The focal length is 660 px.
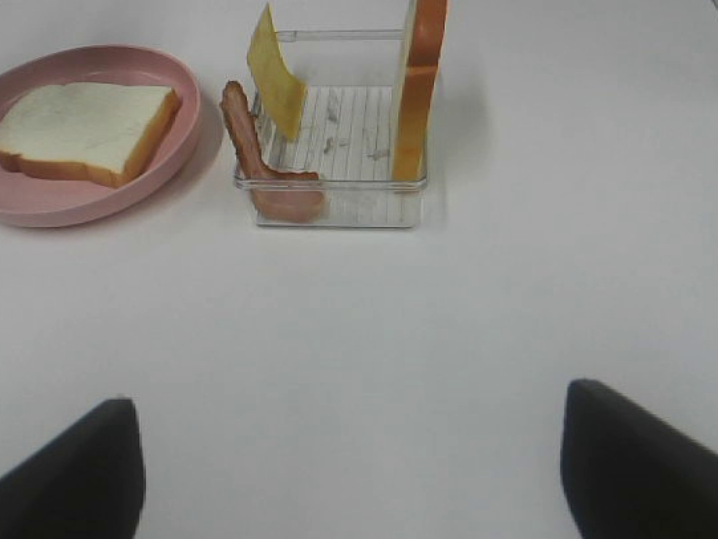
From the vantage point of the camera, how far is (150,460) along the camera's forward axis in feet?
1.220

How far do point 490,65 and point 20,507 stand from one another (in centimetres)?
58.4

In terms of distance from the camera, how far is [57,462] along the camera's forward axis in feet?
0.301

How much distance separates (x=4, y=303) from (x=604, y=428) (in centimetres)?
44.3

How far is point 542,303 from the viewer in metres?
0.430

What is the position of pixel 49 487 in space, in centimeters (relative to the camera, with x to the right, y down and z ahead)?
(-4.0, 2.8, 8.6)

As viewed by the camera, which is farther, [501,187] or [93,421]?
[501,187]

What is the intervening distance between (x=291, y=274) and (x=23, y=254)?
0.648 feet

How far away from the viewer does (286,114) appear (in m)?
0.541

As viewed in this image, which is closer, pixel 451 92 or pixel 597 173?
pixel 597 173

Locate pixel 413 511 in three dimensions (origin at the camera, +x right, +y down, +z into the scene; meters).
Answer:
(0.028, 0.125, 0.347)

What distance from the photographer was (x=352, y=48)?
56.3 centimetres

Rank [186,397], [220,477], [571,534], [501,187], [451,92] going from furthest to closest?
1. [451,92]
2. [501,187]
3. [186,397]
4. [220,477]
5. [571,534]

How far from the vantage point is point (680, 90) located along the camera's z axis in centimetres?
56.5

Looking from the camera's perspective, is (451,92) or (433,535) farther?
(451,92)

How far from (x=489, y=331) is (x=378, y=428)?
0.314 feet

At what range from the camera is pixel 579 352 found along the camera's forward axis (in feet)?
1.330

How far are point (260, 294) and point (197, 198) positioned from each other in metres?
0.111

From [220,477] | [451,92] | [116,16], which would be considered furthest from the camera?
[116,16]

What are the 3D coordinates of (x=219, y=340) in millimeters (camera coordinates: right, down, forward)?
(-89, 45, 422)

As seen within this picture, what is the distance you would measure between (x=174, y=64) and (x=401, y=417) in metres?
0.369

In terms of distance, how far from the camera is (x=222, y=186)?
51.4 centimetres

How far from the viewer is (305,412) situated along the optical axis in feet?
1.269
